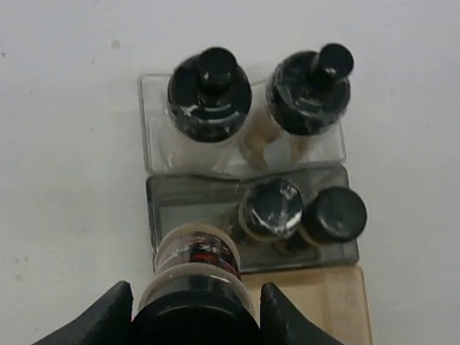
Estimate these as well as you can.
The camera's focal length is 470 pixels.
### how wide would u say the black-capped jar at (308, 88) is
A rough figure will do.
5 centimetres.

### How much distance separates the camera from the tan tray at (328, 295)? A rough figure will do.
42 centimetres.

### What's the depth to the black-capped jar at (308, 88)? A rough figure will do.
32 centimetres.

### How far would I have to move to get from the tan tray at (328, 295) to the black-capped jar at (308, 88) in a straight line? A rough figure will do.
19 centimetres.

